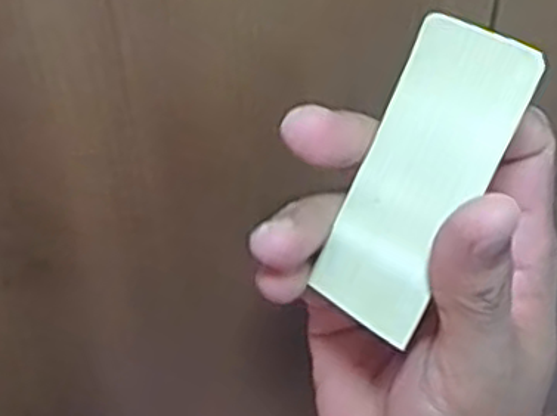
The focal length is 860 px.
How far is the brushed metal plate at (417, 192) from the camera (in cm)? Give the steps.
Endpoints: (492, 30), (353, 318)
Physical size: about 9.0 cm
Size in pixels = sqrt((492 - 353)^2 + (318 - 30)^2) = 320 px
Depth = focal length * physical size / size in pixels = 860 * 9.0 / 320 = 24.2 cm
